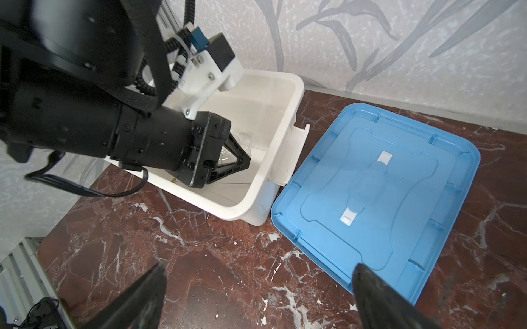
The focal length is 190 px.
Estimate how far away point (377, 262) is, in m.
0.30
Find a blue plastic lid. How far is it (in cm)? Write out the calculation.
Location: (368, 203)
Edge pixels: (334, 279), (407, 118)
Span in pixels = sqrt((407 - 334)^2 + (279 - 118)^2) = 177 px
Real span ≈ 33.7 cm
Distance from the camera = focal length * real span / span in pixels = 190 * 33.7 / 177 = 36.2 cm
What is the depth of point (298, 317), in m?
0.30
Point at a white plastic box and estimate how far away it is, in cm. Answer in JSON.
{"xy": [258, 105], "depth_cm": 37.8}
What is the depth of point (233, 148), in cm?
23.1
